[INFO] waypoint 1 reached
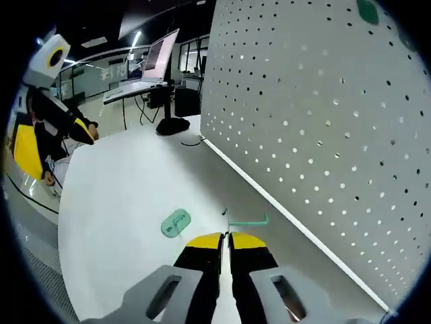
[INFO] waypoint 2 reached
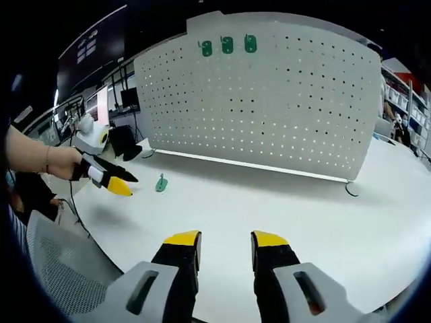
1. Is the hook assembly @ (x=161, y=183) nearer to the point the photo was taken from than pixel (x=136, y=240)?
nope
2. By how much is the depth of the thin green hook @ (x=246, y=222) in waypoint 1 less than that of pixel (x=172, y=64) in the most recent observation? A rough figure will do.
11 centimeters
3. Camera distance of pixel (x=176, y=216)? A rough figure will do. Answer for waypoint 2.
26 centimeters
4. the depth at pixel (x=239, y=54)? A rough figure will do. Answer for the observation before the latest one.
18 centimeters
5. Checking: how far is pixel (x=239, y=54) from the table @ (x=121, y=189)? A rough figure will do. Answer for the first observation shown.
30 centimeters
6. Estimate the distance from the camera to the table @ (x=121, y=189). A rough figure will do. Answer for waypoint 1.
20 centimeters
